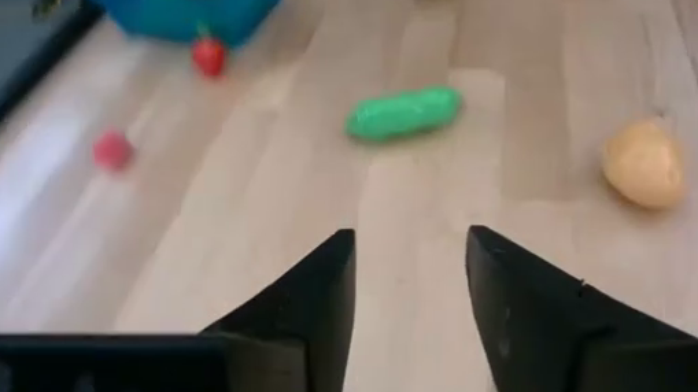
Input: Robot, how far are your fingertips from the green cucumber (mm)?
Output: 229
